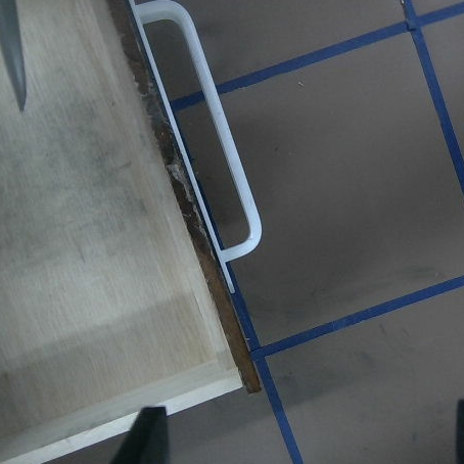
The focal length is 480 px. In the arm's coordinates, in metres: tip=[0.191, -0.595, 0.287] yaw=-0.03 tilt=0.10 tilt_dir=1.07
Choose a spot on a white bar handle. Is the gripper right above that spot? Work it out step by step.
White bar handle: at (152, 11)
Going straight down, the gripper lands at: (276, 298)
Offset right in the image ≈ -0.077 m
Offset up in the image ≈ 0.197 m
Image right, in the arm's axes = (cos(yaw), sin(yaw)) = (cos(-0.03), sin(-0.03)) = (1.000, -0.030)
Image up, in the arm's axes = (-sin(yaw), cos(yaw)) = (0.030, 1.000)
Move = offset right * image right + offset up * image up = -0.077 * (1.000, -0.030) + 0.197 * (0.030, 1.000) = (-0.071, 0.199) m
Goal = tip + move = (0.191, -0.595) + (-0.071, 0.199) = (0.120, -0.396) m
Distance to move = sqrt((-0.071)^2 + 0.199^2) = 0.211 m
Lined up (within 0.02 m)? 0.211 >= 0.02, so no
